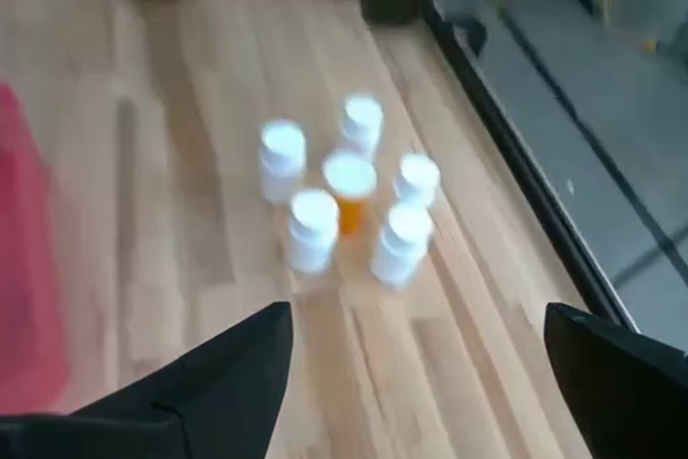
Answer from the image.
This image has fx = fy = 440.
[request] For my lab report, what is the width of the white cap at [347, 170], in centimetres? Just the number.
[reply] 4.6
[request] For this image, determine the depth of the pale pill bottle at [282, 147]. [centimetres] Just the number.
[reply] 35.8
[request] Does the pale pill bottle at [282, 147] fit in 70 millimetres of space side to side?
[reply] yes
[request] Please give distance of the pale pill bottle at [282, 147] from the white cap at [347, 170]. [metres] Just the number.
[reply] 0.056
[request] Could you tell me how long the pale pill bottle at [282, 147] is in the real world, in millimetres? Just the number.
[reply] 75
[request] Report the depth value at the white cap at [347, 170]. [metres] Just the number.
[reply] 0.366
